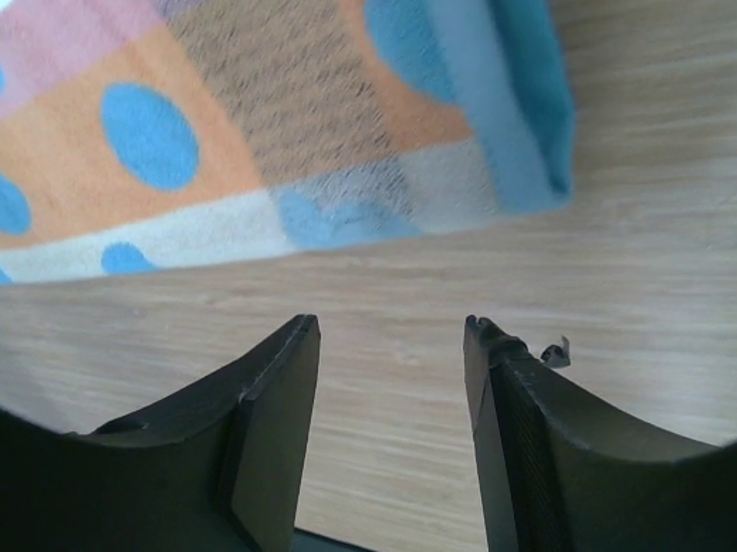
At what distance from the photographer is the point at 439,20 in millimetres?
135

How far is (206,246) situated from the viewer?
253mm

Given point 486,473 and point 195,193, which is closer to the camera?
point 486,473

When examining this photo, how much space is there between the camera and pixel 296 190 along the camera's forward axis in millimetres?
206

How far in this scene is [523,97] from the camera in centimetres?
13.1

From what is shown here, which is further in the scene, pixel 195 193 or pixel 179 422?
pixel 195 193

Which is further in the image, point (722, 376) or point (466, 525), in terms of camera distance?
point (466, 525)

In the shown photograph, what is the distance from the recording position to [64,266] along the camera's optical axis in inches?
12.77

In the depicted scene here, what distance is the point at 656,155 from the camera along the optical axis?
0.142 meters

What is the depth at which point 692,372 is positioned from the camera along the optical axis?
17.7 cm

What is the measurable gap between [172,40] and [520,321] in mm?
156

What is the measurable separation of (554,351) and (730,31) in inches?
4.47

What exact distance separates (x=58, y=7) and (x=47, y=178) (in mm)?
99

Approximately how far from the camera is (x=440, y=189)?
0.159 m

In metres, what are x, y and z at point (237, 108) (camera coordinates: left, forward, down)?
(0.046, 0.197, -0.059)

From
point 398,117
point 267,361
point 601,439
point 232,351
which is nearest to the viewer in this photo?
point 601,439

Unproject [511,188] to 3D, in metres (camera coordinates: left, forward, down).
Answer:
(-0.037, 0.142, -0.023)

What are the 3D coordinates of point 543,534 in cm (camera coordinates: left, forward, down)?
(-2.4, 7.5, 3.5)

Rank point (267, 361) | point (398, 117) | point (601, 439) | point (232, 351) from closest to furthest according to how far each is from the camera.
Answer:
point (601, 439), point (267, 361), point (398, 117), point (232, 351)

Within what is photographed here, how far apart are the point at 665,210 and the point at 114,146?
0.703 ft

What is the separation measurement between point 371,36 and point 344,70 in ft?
0.054

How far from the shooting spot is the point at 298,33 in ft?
0.552

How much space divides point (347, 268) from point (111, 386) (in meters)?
0.267
